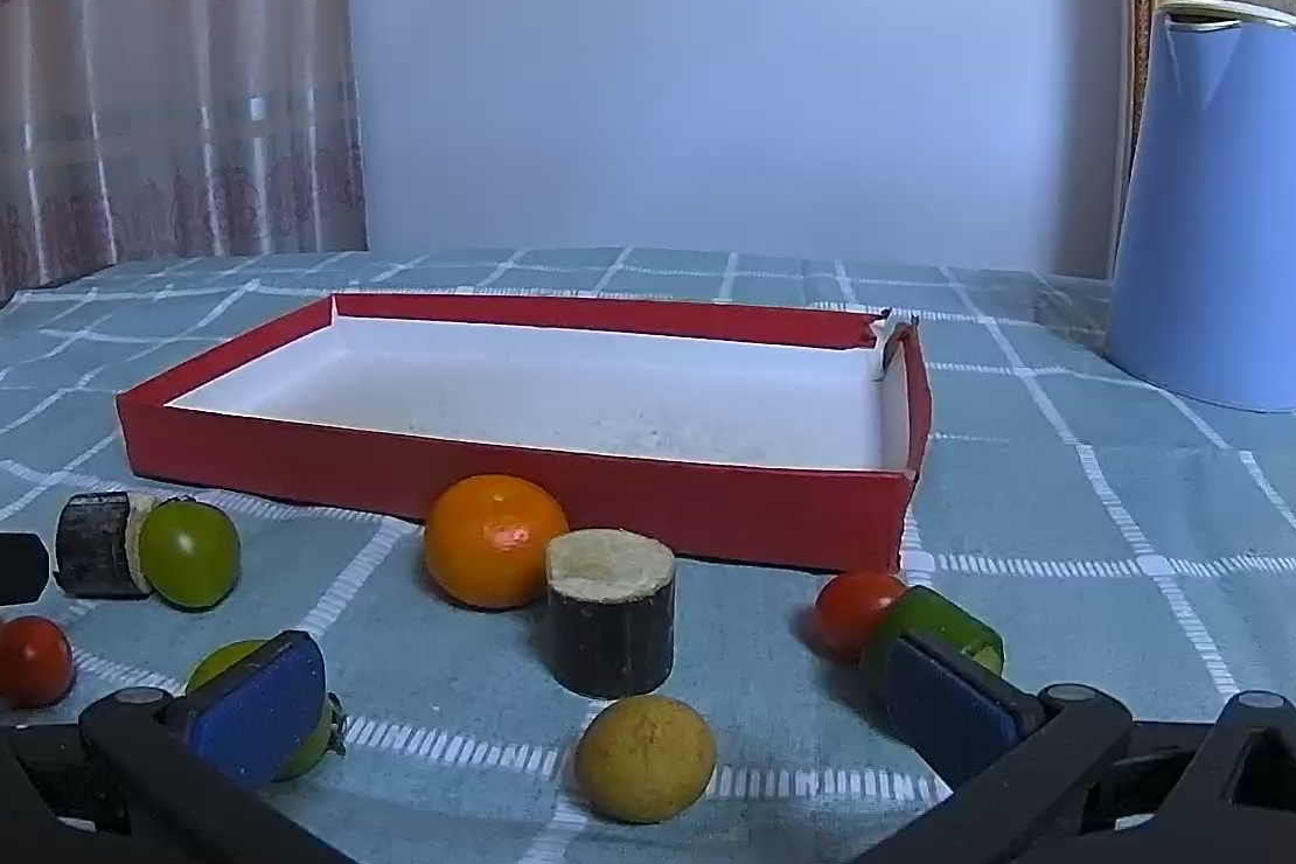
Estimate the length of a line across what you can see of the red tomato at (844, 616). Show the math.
Real span ≈ 2.4 cm
Edges: (825, 646), (874, 572)
Apparent span = √((874 - 825)² + (646 - 572)²) = 89 px
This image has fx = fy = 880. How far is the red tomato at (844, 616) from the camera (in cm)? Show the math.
Distance = focal length × real span / apparent span = 880 × 2.4 / 89 = 23.7 cm
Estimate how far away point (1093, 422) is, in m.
0.381
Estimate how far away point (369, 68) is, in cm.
137.0
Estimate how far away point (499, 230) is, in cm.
136.8
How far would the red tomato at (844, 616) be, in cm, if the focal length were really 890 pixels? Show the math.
Distance = focal length × real span / apparent span = 890 × 2.4 / 89 = 24.0 cm
